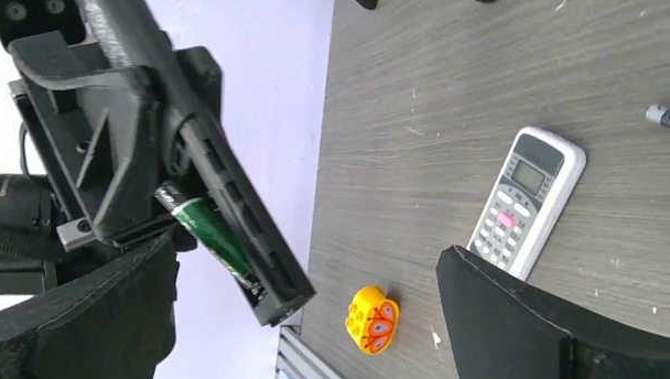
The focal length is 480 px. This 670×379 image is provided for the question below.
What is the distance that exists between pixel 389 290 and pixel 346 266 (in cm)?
10.6

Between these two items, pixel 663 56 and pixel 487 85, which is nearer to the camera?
pixel 663 56

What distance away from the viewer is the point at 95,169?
0.183 metres

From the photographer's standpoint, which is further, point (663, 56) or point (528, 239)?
point (528, 239)

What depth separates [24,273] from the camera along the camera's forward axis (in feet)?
0.876

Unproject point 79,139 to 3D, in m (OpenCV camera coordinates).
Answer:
(-0.108, -0.021, 0.198)

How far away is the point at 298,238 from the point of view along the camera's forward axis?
2.586 ft

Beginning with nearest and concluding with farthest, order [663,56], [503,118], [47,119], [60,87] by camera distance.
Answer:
[60,87] < [47,119] < [663,56] < [503,118]

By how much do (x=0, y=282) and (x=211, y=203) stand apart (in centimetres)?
20.5

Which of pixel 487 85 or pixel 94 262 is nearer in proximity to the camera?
pixel 94 262

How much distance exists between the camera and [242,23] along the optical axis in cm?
75.0

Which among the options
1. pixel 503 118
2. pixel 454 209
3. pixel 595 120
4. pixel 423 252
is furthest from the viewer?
pixel 423 252

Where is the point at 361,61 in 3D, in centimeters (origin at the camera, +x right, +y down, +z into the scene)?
(3.4, -16.6, 62.4)

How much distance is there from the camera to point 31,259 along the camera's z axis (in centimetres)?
25.8

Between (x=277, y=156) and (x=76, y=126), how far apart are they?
58.4cm

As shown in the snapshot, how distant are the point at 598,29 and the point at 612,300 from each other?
0.564ft

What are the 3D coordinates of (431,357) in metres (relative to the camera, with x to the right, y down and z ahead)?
(0.087, 0.153, 0.432)

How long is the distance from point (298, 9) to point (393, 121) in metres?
0.358

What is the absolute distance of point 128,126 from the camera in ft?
0.482

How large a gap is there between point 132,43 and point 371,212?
434 mm

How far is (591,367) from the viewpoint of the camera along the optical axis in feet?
0.229

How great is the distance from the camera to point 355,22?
25.78 inches

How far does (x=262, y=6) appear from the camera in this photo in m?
0.762
